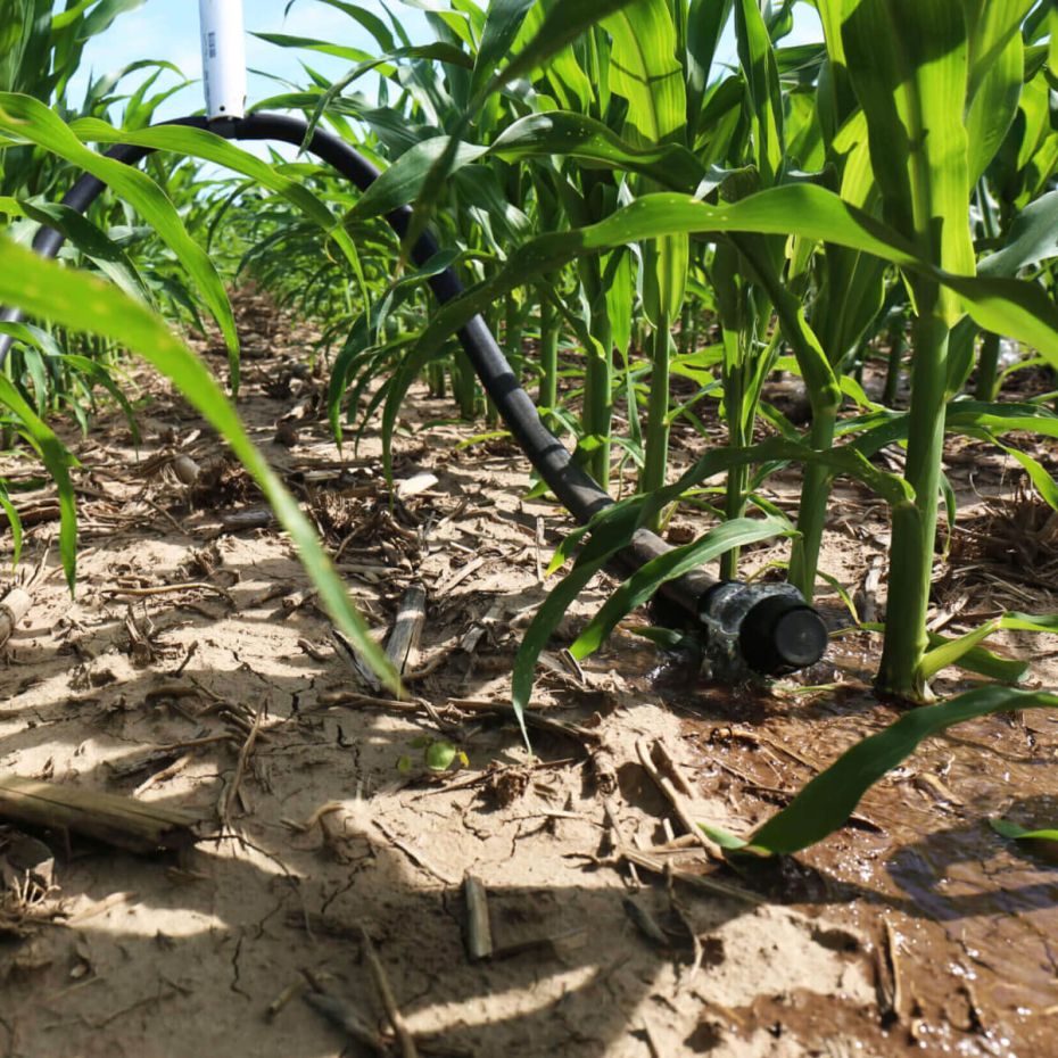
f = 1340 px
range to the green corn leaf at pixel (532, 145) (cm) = 136.9
